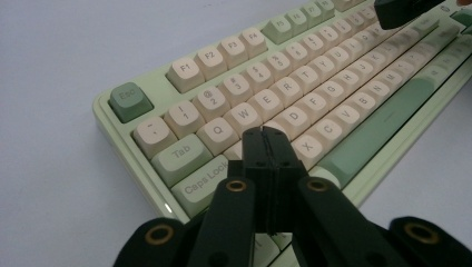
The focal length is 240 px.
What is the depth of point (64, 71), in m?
0.19
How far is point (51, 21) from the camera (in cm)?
22.5
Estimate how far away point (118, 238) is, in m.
0.13
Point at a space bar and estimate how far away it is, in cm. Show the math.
Location: (344, 160)
Opposite edges: (367, 118), (387, 138)
Size in pixels = √((387 − 367)² + (138 − 118)²) = 28 px
Real size ≈ 1.7 cm
Distance = focal length × real size / size in pixels = 240 × 1.7 / 28 = 14.6 cm
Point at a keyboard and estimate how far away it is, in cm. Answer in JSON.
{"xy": [315, 75], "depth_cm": 16.6}
